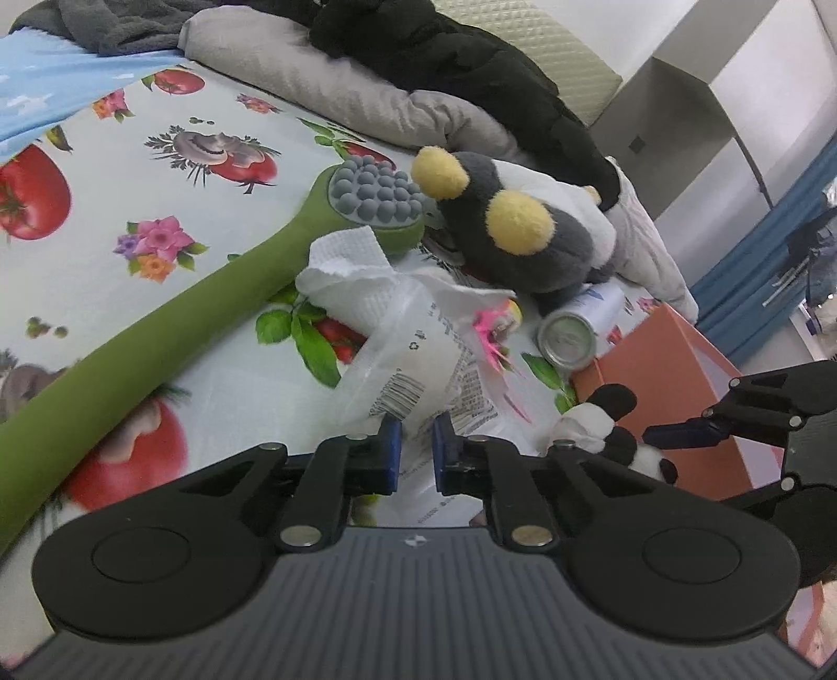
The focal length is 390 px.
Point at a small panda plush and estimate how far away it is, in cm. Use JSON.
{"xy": [588, 423], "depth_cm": 23.2}
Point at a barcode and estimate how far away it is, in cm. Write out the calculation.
Location: (402, 393)
Edge pixels: (383, 390), (413, 408)
Apparent size = √((413 - 383)² + (408 - 390)²) = 35 px
True size ≈ 1.3 cm
Distance = focal length × true size / apparent size = 390 × 1.3 / 35 = 14.5 cm
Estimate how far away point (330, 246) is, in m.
0.232
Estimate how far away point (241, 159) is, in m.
0.295
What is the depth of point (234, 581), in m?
0.045
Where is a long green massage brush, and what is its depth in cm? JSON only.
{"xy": [155, 336], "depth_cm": 14.6}
